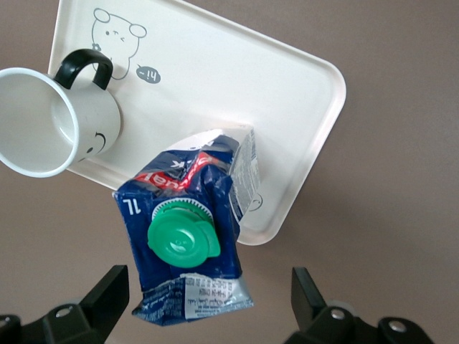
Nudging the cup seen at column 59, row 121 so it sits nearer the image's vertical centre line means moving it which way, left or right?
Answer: right
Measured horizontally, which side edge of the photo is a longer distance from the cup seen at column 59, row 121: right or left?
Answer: right
